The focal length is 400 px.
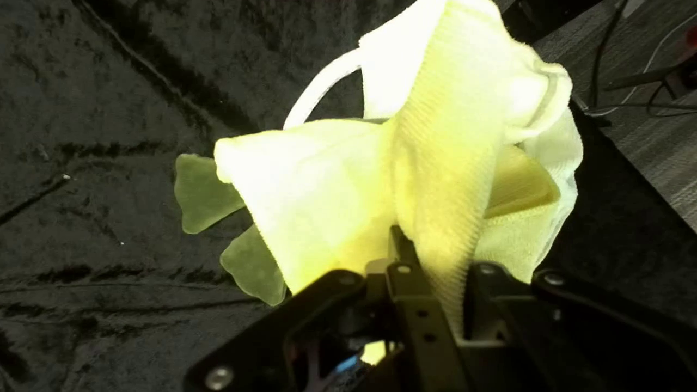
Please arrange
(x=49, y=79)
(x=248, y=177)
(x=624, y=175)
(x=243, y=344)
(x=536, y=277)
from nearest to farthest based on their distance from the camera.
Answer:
(x=243, y=344) < (x=536, y=277) < (x=248, y=177) < (x=624, y=175) < (x=49, y=79)

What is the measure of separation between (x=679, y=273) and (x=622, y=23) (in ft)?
3.155

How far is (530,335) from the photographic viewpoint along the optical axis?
0.090m

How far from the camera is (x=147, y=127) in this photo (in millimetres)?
330

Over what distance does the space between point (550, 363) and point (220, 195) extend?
292mm

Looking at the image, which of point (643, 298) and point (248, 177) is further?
point (643, 298)

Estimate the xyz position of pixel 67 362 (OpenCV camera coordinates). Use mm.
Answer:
(-260, 151, 368)

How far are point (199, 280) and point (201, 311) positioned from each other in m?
0.028

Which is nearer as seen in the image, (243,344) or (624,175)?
(243,344)

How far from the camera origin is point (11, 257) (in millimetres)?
358

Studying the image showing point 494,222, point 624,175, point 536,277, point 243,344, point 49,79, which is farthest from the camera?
point 49,79

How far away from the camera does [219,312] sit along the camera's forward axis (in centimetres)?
34.6

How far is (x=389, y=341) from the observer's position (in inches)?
4.77

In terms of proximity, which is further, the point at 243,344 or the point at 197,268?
the point at 197,268

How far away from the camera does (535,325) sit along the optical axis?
93 millimetres

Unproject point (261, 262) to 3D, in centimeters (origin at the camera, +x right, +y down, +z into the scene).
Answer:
(-7.1, 5.1, 32.1)

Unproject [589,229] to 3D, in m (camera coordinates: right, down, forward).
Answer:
(0.182, 0.024, 0.304)

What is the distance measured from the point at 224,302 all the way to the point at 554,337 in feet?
0.995

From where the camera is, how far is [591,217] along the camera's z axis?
0.302m

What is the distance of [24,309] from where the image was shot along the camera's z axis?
363mm

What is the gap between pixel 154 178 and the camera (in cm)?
33.5

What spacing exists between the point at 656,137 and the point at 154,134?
1262 millimetres

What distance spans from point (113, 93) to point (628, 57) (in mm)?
1161
